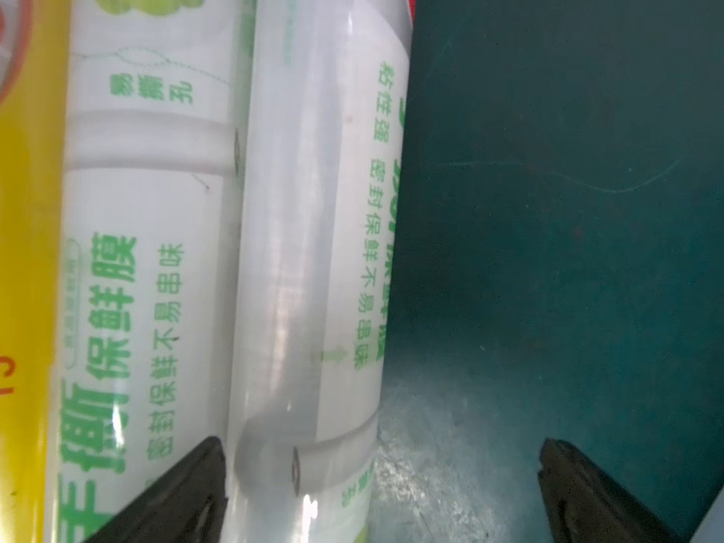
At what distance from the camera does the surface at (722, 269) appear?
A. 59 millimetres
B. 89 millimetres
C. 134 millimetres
C.
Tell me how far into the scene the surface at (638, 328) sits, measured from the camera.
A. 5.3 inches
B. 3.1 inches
A.
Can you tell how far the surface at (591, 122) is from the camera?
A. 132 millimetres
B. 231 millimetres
A.
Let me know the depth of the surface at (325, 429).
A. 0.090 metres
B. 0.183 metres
A.
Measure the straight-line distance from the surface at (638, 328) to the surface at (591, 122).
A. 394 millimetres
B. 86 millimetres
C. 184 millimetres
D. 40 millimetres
B.
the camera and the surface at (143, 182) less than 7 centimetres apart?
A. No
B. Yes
A.
